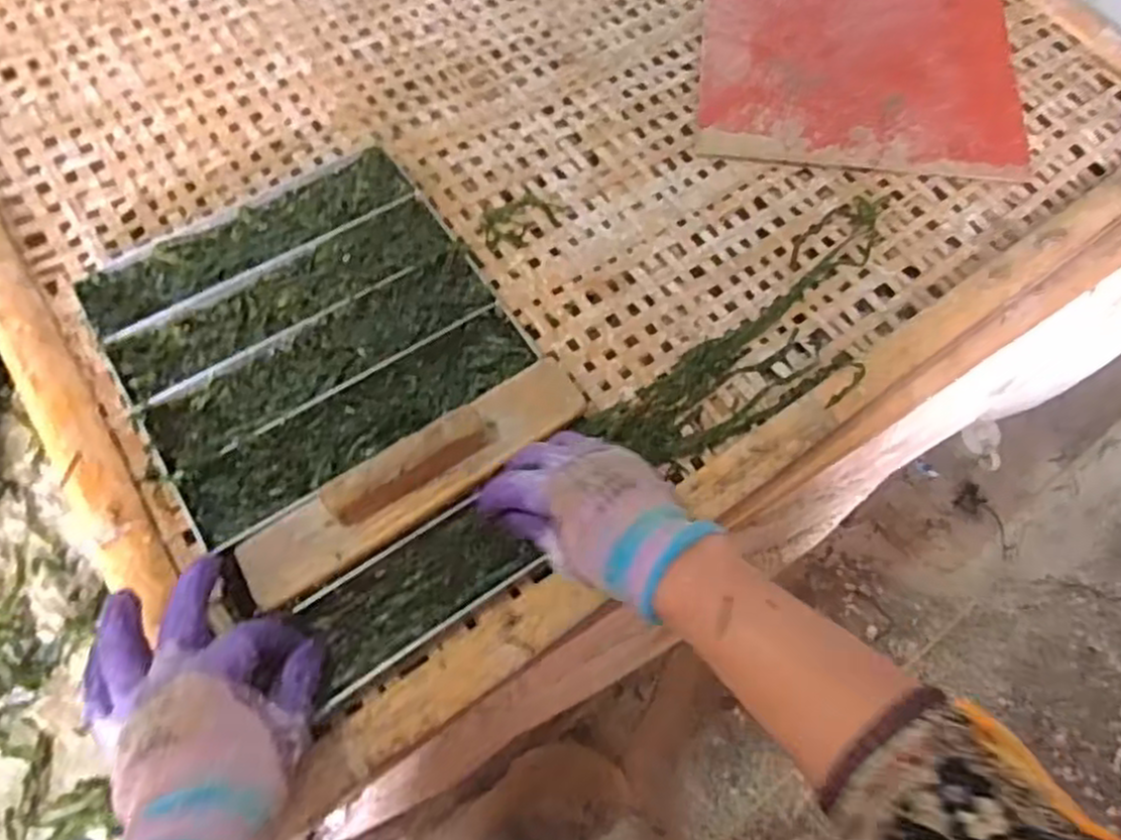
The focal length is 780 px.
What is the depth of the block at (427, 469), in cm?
48.4
